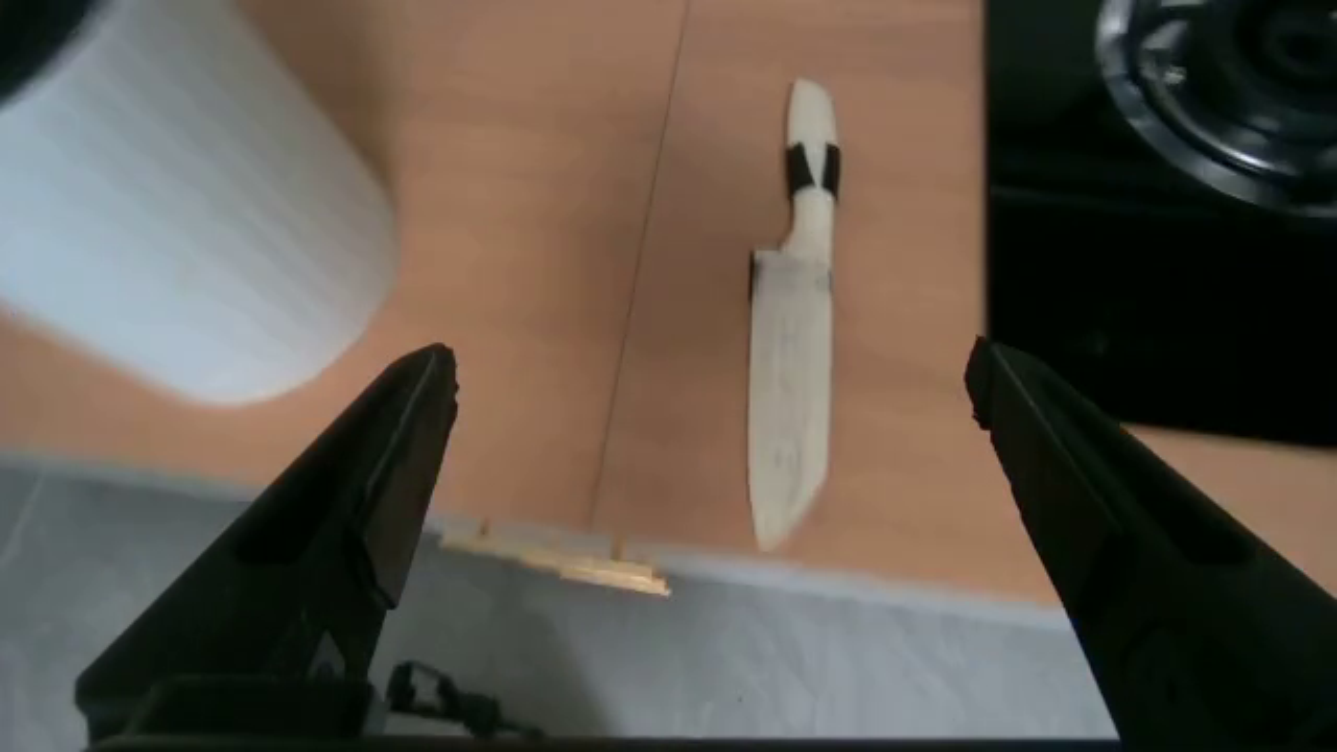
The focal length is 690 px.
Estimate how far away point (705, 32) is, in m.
0.497
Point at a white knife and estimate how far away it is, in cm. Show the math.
Pixel: (790, 270)
Endpoints: (752, 313), (830, 316)
Apparent span = sqrt((830 - 752)^2 + (316 - 313)^2) = 78 px
Physical span ≈ 4.4 cm
Distance = focal length * physical span / apparent span = 690 * 4.4 / 78 = 38.9 cm
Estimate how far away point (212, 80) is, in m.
0.262
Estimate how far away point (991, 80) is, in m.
0.471
